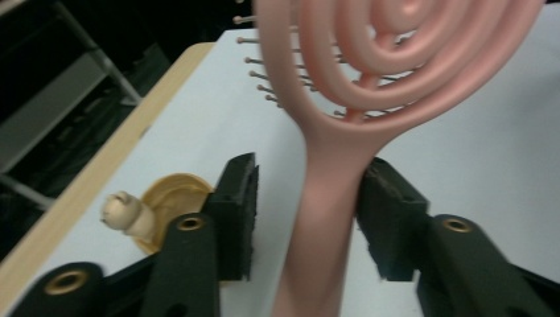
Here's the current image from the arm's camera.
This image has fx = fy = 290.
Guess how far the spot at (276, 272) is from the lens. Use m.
Approximately 0.244 m.
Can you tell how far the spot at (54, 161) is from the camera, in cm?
Approximately 168.3 cm.
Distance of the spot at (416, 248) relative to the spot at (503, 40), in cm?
Straight line: 6.5 cm.
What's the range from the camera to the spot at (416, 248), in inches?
2.9 in from the camera.
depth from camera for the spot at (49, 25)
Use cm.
Depth: 140.1 cm.
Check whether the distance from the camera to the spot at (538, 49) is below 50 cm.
Yes.
